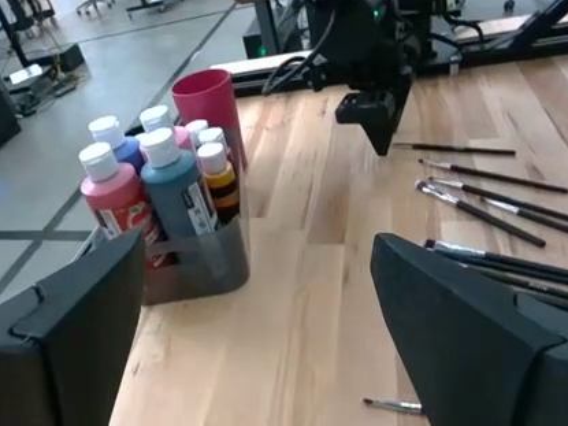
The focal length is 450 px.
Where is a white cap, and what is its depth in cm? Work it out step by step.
Location: (160, 149)
Endpoints: (153, 130), (167, 165)
Size in the image = √((167 - 153)² + (165 - 130)²) = 38 px
Actual size ≈ 3.1 cm
Depth = focal length · actual size / size in the image = 450 · 3.1 / 38 = 36.7 cm
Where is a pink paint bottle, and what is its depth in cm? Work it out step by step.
Location: (112, 188)
Endpoints: (90, 208), (143, 185)
Size in the image = √((143 - 90)² + (208 - 185)²) = 58 px
Actual size ≈ 4.8 cm
Depth = focal length · actual size / size in the image = 450 · 4.8 / 58 = 37.2 cm
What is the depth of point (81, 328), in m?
0.07
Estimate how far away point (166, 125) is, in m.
0.39
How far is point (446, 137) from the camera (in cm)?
53.8
